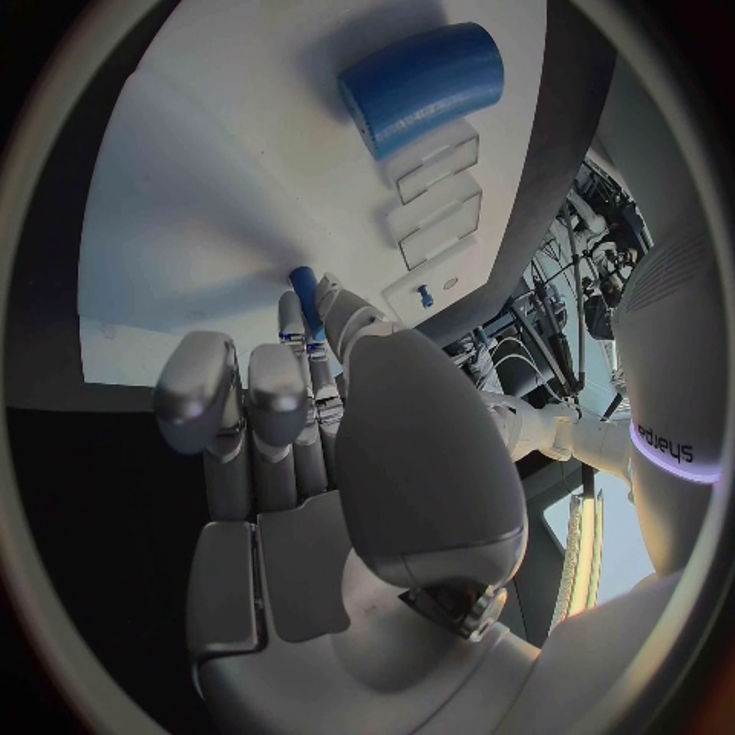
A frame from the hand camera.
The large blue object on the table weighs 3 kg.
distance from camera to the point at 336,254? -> 0.141 m
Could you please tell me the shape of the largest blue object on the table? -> Roughly cylindrical
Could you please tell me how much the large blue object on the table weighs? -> 3 kg
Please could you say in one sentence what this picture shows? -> A robotic hand grips a small blue object above a white table that holds a large blue cylinder and a few pale pieces.
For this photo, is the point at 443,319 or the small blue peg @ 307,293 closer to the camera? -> the small blue peg @ 307,293
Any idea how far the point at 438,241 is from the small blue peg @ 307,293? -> 0.107 m
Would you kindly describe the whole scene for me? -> A grey robotic hand reaches over a white table, holding a small blue object between its fingertips. On the table are a large blue cylinder, two clear or whitish open box-like pieces and a small pale plate with a little blue piece on it. To the right are a white robot body with a glowing purple band, and a dark background with cables and equipment.
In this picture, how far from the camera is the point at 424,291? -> 0.222 m
